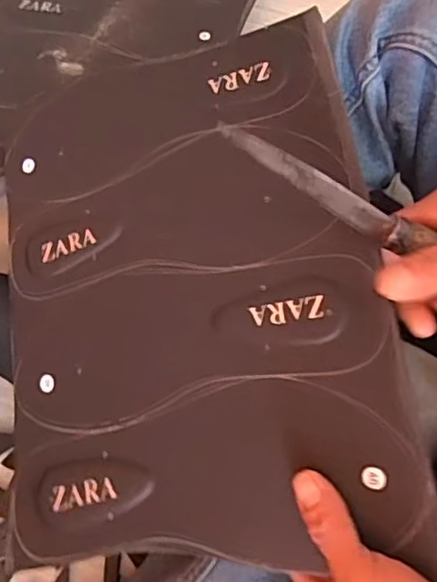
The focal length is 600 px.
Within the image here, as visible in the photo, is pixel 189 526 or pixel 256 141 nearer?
pixel 256 141

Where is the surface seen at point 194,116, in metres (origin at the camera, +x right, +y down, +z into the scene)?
(-0.017, -0.126, 0.418)

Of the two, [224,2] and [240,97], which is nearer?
[240,97]

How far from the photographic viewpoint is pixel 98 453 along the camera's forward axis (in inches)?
15.27

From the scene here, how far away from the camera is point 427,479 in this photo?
31.9 centimetres

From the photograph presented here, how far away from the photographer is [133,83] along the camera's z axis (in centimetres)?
44.4

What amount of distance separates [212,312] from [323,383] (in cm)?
8.1

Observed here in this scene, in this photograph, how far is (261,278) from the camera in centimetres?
37.5

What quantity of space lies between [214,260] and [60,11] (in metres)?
0.351

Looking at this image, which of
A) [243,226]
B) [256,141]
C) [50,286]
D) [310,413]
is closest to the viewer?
[256,141]

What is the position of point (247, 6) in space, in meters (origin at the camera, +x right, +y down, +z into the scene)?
(0.028, -0.279, 0.565)

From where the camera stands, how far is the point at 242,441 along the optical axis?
0.360 m

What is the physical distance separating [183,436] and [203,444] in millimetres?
14

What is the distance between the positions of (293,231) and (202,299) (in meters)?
0.072

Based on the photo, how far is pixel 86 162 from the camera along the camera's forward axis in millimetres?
441

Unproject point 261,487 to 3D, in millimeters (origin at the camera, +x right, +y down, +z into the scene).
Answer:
(23, 108, 348)

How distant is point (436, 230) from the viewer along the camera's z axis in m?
0.336

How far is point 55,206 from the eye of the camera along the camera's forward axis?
1.450 ft

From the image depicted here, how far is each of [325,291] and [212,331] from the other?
0.245 ft

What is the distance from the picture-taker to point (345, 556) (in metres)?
0.306

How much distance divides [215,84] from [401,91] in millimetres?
126

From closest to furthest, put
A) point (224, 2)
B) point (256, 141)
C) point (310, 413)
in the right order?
1. point (256, 141)
2. point (310, 413)
3. point (224, 2)
